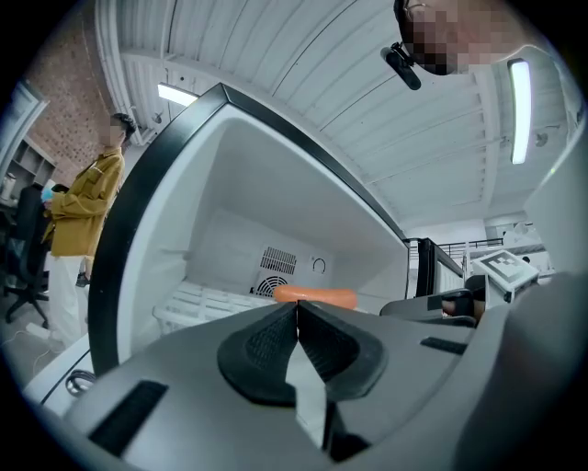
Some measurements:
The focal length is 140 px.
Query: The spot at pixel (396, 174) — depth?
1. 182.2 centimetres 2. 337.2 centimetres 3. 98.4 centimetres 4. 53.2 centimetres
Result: 1. 182.2 centimetres
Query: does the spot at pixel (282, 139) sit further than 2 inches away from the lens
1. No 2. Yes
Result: 2. Yes
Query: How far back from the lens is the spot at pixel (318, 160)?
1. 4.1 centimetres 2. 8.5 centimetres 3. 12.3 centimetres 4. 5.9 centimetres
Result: 3. 12.3 centimetres
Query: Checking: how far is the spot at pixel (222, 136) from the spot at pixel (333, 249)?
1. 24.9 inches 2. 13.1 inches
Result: 2. 13.1 inches
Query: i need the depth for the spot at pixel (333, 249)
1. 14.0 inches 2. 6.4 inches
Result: 1. 14.0 inches
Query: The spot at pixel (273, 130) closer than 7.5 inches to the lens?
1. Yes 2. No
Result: 1. Yes
